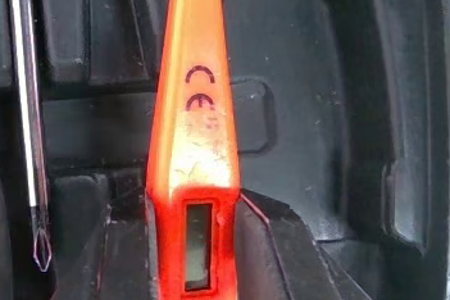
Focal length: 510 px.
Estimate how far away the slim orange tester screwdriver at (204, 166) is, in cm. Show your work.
Real size ≈ 1.7 cm
Opposite edges: (148, 166), (239, 166)
Size in pixels = 239 - 148 = 91 px
Distance = focal length · real size / size in pixels = 510 · 1.7 / 91 = 9.5 cm
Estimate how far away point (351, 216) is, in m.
0.132
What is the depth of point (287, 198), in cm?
13.2
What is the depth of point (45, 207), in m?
0.112
